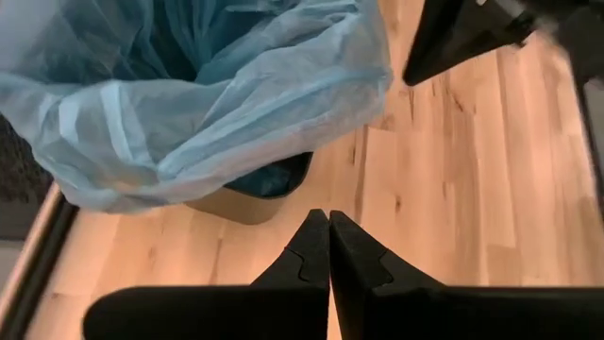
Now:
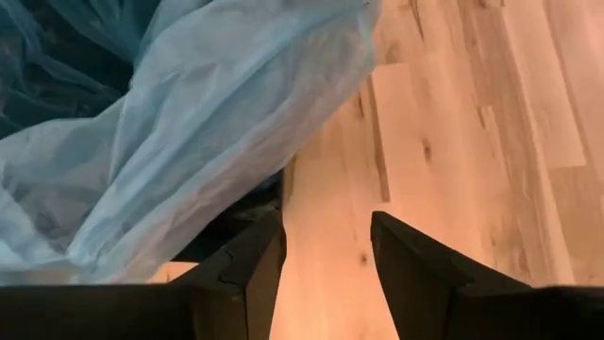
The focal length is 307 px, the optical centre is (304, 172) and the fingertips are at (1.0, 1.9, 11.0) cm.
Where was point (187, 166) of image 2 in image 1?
[253, 133]
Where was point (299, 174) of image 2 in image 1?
[292, 194]
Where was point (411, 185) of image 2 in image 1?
[380, 227]
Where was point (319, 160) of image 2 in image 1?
[309, 187]
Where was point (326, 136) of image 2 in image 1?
[321, 169]
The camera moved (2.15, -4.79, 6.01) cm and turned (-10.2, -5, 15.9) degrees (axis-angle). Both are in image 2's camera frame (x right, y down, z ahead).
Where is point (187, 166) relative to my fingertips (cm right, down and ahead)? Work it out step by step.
Match in image 1: (253, 133)
Lens distortion: small
With the camera's turn undone = (253, 133) rotated by (10.2, 5, -15.9) degrees = (262, 90)
Shift in y = 90 − 166 = -76 px
Pixels from centre = 90 − 172 = -82 px
Depth = (focal length × move down − pixels from centre × move ahead) / shift = (307 × (-4.79) − (-82) × 6.01) / (-76) = (-1470.53 − (-492.82)) / (-76) = -977.71 / (-76) = 12.9 cm
Right of the camera = (x − centre x) × depth / focal length = (187 − 304) × 12.9 / 307 = -4.9 cm
Down from the camera = (y − centre y) × depth / focal length = (166 − 172) × 12.9 / 307 = -0.3 cm
Offset = (right, down, depth) − fingertips = (-4.9, -0.3, 12.9) − (1.0, 1.9, 11.0) = (-5.9, -2.2, 1.9) cm
Is that point where the fingertips would close? no
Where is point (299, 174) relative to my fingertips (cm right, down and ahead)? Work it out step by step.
Match in image 1: (292, 194)
Lens distortion: small
With the camera's turn undone = (292, 194) rotated by (10.2, 5, -15.9) degrees = (317, 139)
Shift in y = 139 − 174 = -35 px
Pixels from centre = 139 − 172 = -33 px
Depth = (focal length × move down − pixels from centre × move ahead) / shift = (307 × (-4.79) − (-33) × 6.01) / (-35) = (-1470.53 − (-198.33)) / (-35) = -1272.2 / (-35) = 36.3 cm
Right of the camera = (x − centre x) × depth / focal length = (299 − 304) × 36.3 / 307 = -0.6 cm
Down from the camera = (y − centre y) × depth / focal length = (174 − 172) × 36.3 / 307 = 0.2 cm
Offset = (right, down, depth) − fingertips = (-0.6, 0.2, 36.3) − (1.0, 1.9, 11.0) = (-1.6, -1.7, 25.3) cm
Is that point where the fingertips would close? no
